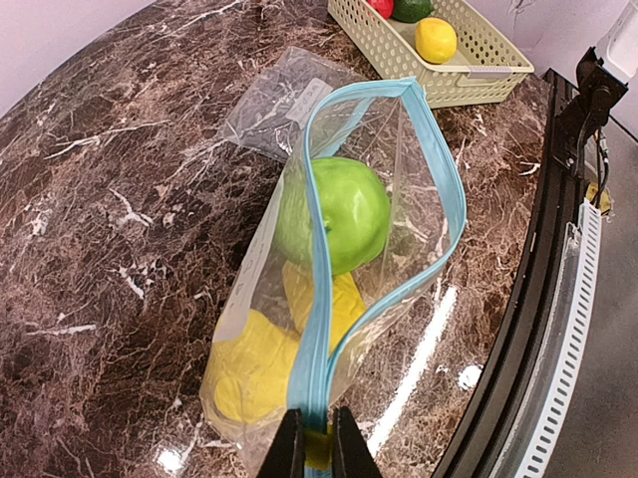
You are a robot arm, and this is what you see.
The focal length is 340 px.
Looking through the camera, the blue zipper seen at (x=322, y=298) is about 9.2 cm away.
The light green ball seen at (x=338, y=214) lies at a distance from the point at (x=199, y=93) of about 30.2 cm.
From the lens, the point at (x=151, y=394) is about 24.3 cm away.
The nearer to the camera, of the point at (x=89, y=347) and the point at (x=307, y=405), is the point at (x=307, y=405).
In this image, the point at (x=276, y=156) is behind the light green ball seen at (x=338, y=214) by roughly 16.8 cm.
